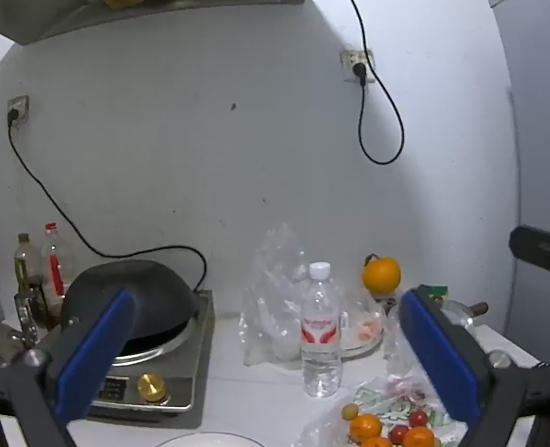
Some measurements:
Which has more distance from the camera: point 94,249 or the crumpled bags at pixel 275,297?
Point 94,249.
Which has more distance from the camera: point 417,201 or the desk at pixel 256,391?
Point 417,201.
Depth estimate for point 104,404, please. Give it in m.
Approx. 0.358 meters.
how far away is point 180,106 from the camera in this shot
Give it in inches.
Approx. 28.9 inches.
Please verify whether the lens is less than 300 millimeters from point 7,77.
Nope.
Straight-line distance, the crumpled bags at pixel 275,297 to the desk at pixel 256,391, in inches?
Approx. 6.7 inches.
